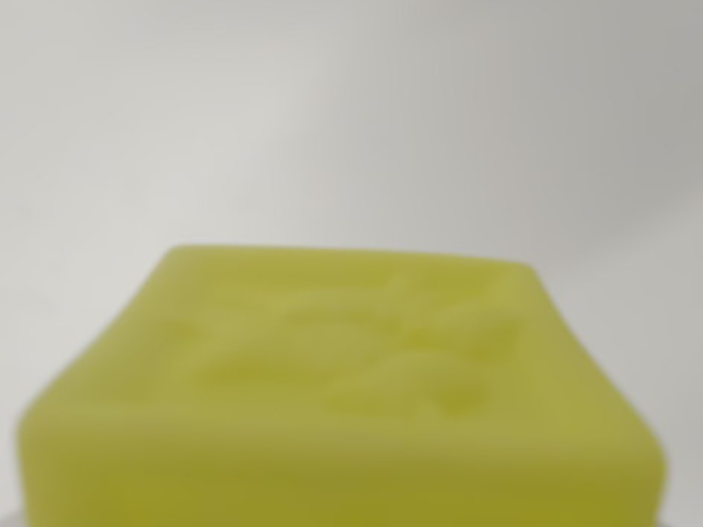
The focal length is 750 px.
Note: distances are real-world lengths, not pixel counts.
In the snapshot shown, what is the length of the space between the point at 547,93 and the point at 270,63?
127 millimetres

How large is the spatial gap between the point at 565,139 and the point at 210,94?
16.6 centimetres

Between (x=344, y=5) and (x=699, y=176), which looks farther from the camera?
(x=699, y=176)

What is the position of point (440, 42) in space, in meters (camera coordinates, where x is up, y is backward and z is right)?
(0.100, -0.340, 0.040)

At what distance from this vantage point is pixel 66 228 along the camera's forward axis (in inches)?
14.41

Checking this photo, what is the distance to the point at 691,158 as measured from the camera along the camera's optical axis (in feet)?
1.166

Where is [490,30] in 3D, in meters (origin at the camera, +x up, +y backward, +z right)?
(0.104, -0.338, 0.062)

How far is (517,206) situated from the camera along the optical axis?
36.2cm

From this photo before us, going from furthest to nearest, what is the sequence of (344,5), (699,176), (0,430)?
(0,430), (699,176), (344,5)

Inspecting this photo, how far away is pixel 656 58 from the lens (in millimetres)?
342

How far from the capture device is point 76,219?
365 millimetres

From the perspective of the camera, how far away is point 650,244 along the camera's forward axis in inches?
14.50

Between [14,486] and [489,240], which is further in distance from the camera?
[14,486]

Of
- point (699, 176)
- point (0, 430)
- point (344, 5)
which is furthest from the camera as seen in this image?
point (0, 430)

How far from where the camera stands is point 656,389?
0.392m

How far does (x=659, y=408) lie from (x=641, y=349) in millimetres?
36

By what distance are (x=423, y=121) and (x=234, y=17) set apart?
0.097m

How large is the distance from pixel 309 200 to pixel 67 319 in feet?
0.450

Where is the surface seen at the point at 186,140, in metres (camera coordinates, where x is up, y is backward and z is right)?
(0.058, -0.353, -0.077)

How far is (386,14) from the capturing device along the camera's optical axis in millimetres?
336

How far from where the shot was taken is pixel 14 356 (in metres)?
0.387

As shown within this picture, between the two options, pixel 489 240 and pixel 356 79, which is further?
pixel 489 240

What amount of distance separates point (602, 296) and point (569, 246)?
0.032 meters
